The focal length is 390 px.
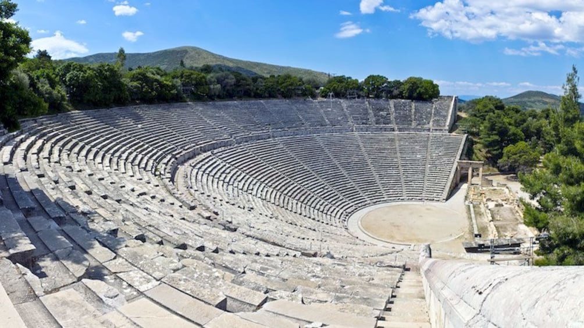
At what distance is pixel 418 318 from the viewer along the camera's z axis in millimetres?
4246

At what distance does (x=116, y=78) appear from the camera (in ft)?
92.3

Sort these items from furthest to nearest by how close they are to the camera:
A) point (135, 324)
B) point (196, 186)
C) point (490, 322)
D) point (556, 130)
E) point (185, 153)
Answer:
point (556, 130) → point (185, 153) → point (196, 186) → point (135, 324) → point (490, 322)

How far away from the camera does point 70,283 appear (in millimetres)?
4090

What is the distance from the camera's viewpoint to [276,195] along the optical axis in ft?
75.6

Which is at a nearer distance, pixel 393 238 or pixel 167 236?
pixel 167 236

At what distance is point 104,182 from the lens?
12492 mm

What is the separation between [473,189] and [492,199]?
268 cm

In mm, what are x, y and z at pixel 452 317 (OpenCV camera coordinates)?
(1164, 1111, 2824)

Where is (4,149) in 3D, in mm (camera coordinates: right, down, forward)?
(-9122, -461, 12375)

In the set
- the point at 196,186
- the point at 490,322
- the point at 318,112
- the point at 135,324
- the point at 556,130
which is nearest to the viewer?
the point at 490,322

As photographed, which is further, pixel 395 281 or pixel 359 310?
pixel 395 281

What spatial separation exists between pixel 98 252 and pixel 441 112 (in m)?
40.0

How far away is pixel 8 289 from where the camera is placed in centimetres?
363

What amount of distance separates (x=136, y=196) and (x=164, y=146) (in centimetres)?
1213

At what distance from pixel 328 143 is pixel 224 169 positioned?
38.8 feet

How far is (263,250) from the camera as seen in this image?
951 centimetres

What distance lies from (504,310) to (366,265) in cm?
744

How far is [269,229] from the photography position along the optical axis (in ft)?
46.4

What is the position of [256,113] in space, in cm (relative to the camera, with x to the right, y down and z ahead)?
(-322, -463, 3569)

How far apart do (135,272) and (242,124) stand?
2840cm

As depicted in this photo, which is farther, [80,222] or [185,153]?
[185,153]

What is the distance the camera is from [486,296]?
237 cm
